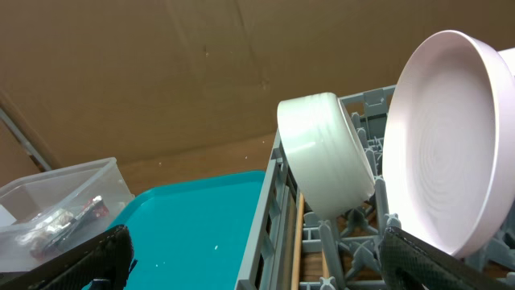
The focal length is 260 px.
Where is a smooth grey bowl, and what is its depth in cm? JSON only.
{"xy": [326, 153], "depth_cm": 18.9}
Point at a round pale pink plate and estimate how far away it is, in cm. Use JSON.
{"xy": [451, 137], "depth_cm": 21.6}
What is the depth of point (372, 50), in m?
0.512
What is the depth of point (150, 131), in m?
0.718
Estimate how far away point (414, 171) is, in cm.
26.1
